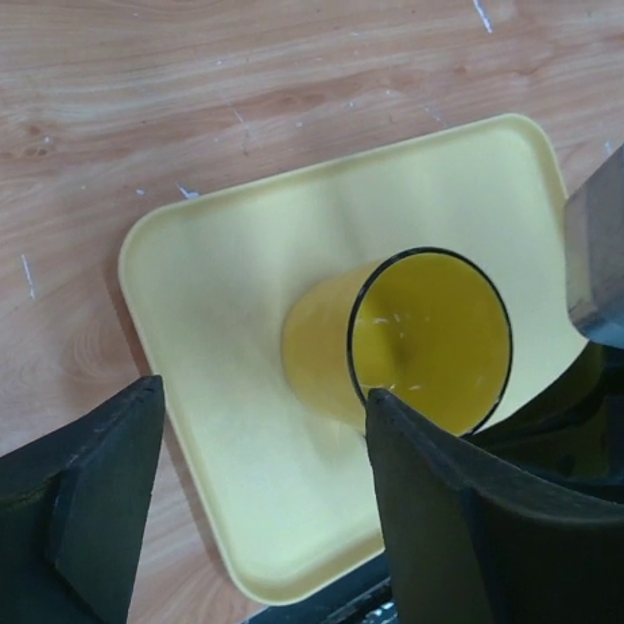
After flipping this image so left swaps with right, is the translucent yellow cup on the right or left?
left
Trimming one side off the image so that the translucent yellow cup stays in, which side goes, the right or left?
left
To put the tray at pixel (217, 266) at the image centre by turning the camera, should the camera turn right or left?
left
